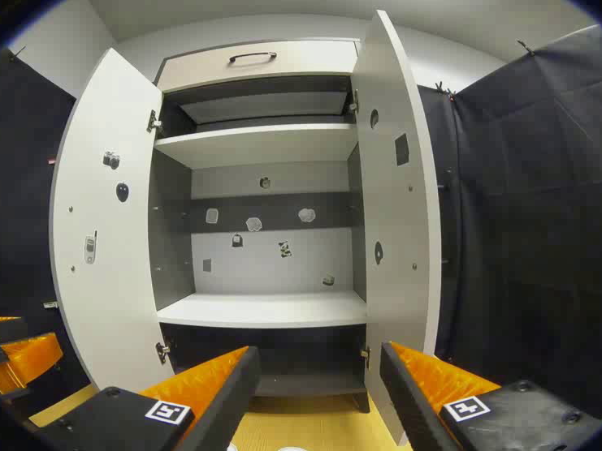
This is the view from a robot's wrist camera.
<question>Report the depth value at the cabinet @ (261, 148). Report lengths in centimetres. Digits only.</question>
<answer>64.6</answer>
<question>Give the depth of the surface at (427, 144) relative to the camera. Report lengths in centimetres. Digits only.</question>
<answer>25.1</answer>
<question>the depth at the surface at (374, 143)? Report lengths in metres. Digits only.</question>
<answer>0.405</answer>
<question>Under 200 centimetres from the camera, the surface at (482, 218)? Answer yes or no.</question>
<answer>yes</answer>
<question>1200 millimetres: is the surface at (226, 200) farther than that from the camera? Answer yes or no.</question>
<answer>no</answer>
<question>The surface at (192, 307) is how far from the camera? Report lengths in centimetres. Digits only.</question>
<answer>58.1</answer>
